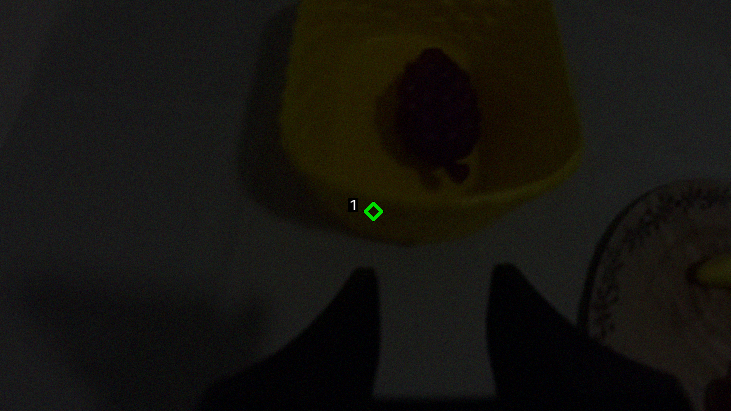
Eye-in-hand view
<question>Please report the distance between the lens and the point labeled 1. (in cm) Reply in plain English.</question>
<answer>Approximately 30.6 cm.</answer>
